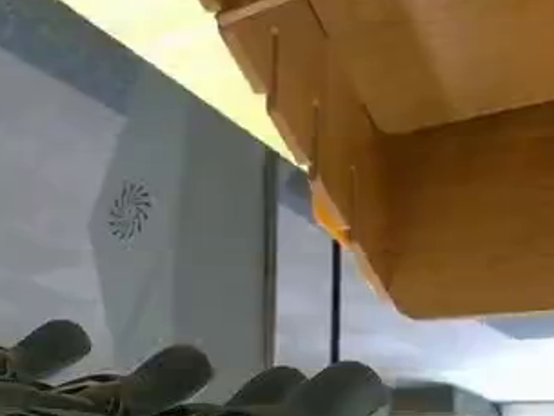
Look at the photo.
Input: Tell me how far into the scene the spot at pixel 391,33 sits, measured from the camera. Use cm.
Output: 24
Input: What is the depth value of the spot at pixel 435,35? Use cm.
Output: 23
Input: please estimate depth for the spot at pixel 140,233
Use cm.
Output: 115
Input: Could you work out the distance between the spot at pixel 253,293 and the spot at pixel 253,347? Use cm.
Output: 9
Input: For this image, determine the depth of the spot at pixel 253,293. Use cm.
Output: 125
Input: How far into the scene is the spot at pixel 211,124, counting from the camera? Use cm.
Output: 124
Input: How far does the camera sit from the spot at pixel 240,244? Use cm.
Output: 125
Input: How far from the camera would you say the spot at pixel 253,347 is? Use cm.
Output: 122
